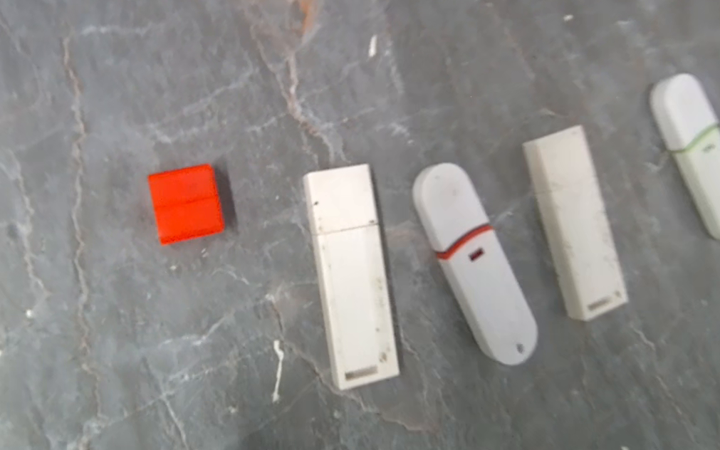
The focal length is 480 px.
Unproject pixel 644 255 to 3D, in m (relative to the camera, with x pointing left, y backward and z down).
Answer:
(-0.098, -0.175, 0.010)

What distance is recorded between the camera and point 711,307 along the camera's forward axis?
0.606 ft

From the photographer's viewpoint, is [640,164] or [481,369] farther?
[640,164]

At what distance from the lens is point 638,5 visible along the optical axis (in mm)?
176

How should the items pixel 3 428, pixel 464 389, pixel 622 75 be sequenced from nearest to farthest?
pixel 3 428, pixel 464 389, pixel 622 75

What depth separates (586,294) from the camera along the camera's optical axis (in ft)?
0.514

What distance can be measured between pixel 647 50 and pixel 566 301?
0.090 metres

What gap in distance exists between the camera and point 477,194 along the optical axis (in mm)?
153

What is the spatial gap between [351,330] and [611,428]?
0.102 m

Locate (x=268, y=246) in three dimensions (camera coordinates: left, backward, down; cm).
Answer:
(2.6, -13.1, 0.5)

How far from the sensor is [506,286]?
14.7cm

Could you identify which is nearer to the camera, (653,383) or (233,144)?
(233,144)

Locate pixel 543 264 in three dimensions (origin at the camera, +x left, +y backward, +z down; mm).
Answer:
(-59, -161, 12)

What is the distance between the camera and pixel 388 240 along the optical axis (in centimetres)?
14.3

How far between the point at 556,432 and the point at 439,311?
0.056 m

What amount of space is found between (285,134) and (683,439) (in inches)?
6.73

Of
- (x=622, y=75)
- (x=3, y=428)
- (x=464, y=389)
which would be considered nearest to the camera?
(x=3, y=428)

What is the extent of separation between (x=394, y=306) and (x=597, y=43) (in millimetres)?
111

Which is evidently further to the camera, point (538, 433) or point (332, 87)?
point (538, 433)

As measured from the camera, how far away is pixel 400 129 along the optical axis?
0.476ft

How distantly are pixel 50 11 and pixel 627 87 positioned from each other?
0.181 metres

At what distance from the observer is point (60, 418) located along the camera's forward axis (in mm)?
114

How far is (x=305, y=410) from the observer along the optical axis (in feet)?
0.441
